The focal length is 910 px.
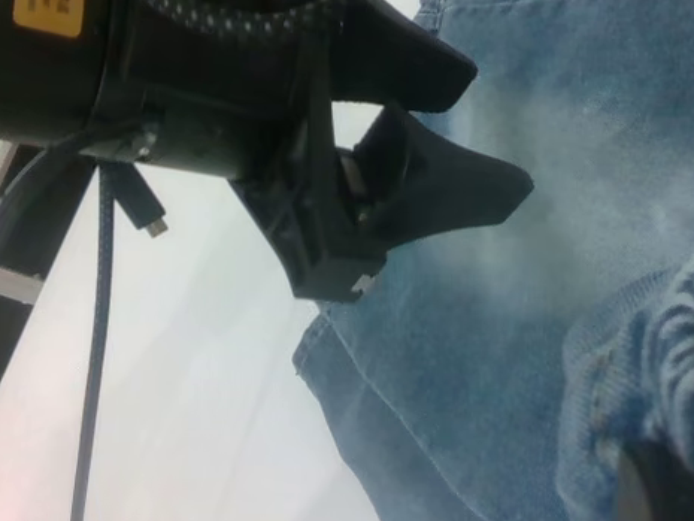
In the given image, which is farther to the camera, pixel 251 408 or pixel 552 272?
pixel 251 408

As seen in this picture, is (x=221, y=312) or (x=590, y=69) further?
(x=221, y=312)

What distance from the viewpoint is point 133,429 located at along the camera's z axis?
2.005 ft

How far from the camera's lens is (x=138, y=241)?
0.698 m

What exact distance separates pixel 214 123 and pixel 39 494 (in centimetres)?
52.9

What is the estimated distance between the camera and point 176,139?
24.8cm

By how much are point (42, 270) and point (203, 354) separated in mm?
1201

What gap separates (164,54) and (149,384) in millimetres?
414

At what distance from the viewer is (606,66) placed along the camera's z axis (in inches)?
14.99

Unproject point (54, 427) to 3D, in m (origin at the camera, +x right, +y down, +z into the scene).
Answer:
(-0.224, 0.128, 0.705)

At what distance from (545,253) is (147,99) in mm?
197

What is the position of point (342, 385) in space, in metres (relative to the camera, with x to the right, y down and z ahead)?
(-0.002, 0.063, 0.458)

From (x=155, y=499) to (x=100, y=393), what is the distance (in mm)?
128

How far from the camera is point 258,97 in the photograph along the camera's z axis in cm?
24.7

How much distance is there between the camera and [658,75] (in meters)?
0.360

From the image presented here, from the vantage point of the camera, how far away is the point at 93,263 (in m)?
0.747

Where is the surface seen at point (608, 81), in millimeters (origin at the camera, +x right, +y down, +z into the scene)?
(109, -75, 378)

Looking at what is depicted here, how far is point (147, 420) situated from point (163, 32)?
0.417m

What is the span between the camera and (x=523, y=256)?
0.383 metres

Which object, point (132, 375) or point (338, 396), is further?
point (132, 375)

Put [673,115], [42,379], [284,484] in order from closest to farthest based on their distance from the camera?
[673,115] < [284,484] < [42,379]

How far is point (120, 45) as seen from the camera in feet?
0.739

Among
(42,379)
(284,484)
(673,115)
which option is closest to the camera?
(673,115)
